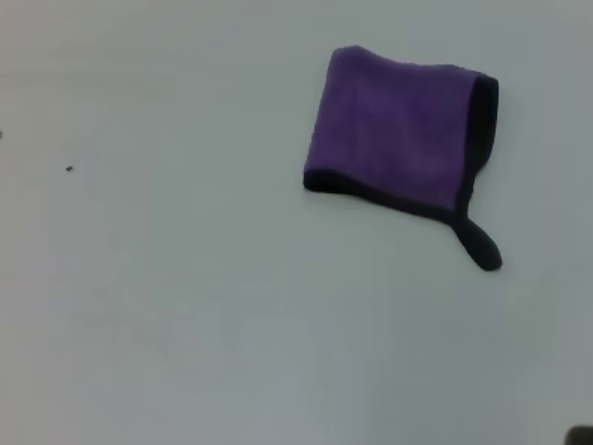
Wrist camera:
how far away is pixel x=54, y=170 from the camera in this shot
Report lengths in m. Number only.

0.599

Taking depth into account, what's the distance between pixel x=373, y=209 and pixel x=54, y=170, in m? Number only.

0.208

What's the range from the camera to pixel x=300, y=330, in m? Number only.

0.532

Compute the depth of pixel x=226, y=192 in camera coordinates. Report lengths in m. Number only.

0.587

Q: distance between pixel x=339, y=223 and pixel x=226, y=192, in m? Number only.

0.076

